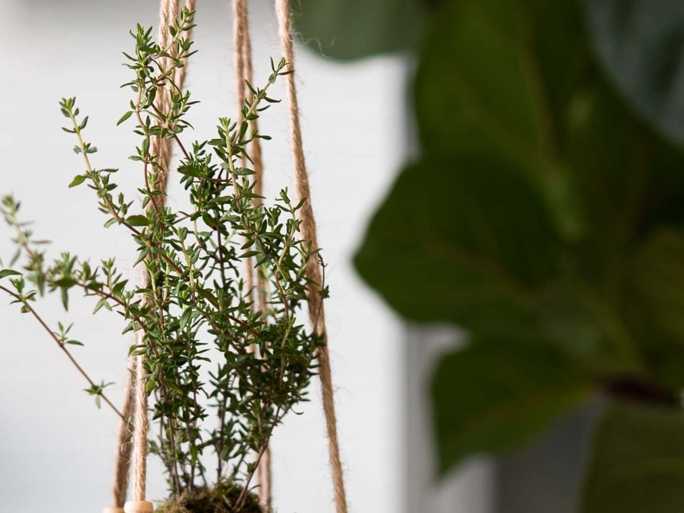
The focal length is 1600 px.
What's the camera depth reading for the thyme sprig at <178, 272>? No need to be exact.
Around 53 centimeters.

